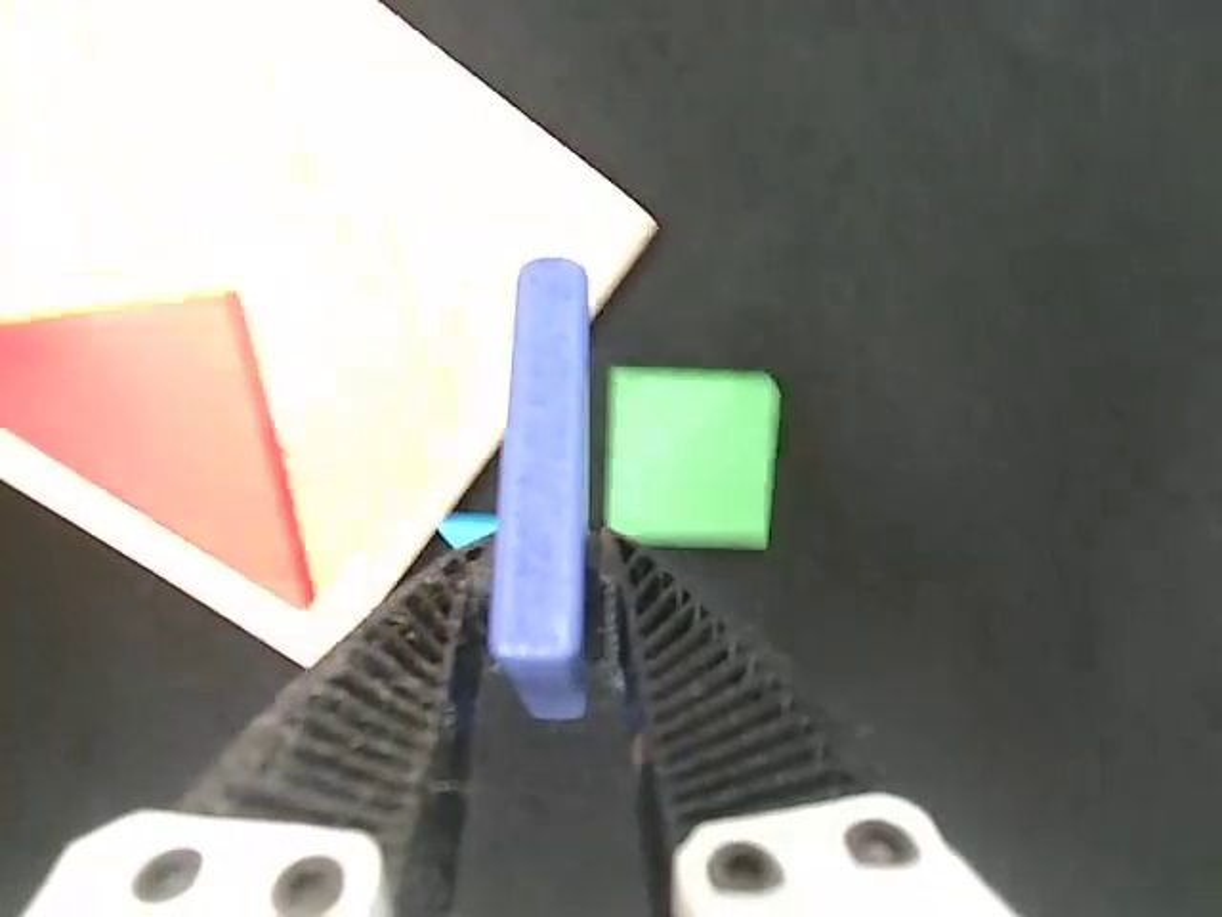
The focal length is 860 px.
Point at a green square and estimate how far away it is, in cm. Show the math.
Pixel: (692, 457)
Edge pixels: (688, 546), (694, 368)
Size in pixels = √((694 − 688)² + (546 − 368)²) = 178 px
True size ≈ 4.0 cm
Distance from the camera = focal length × true size / size in pixels = 860 × 4.0 / 178 = 19.3 cm
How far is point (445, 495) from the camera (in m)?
0.189
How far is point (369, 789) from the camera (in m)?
0.083
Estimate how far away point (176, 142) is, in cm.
17.3
